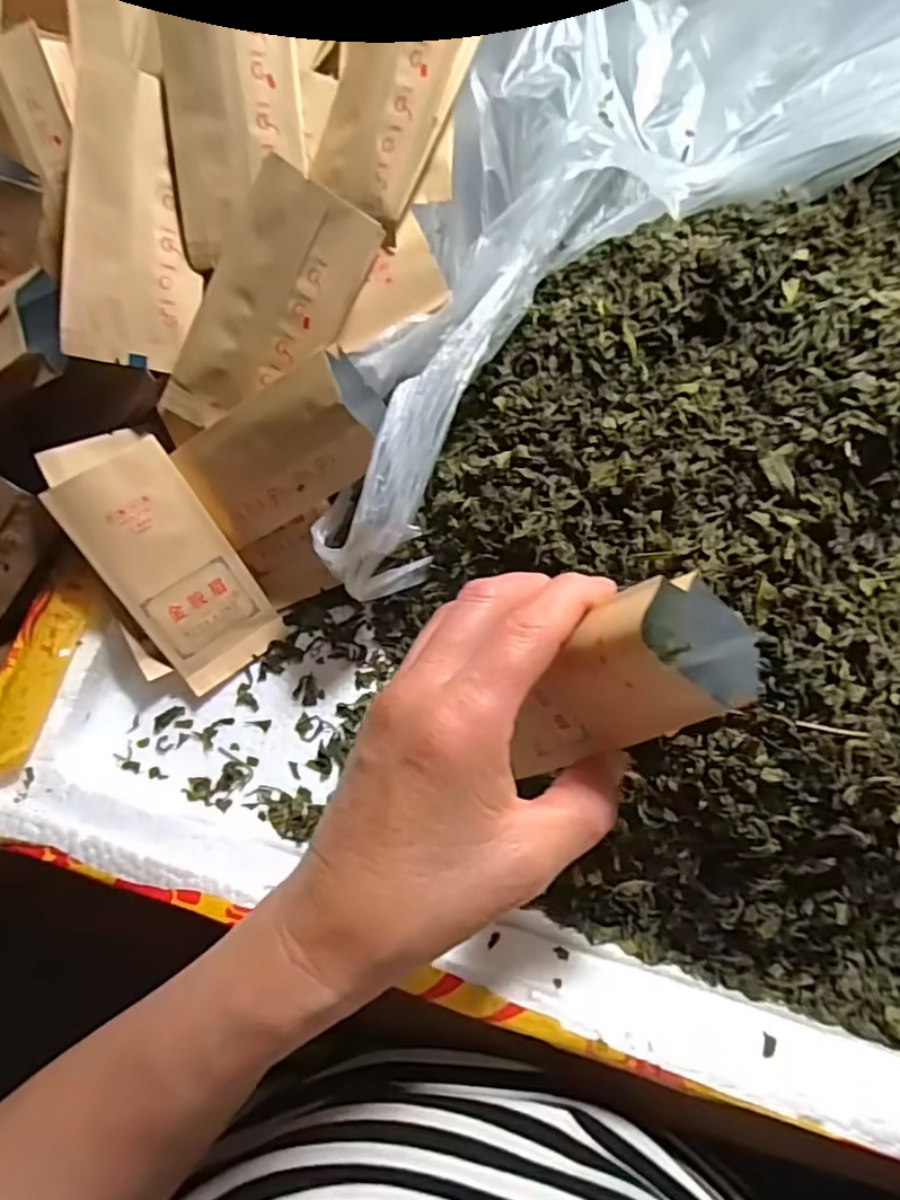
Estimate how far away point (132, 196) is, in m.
0.262
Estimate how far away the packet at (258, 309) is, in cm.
26.7
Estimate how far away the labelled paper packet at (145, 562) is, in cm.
29.2
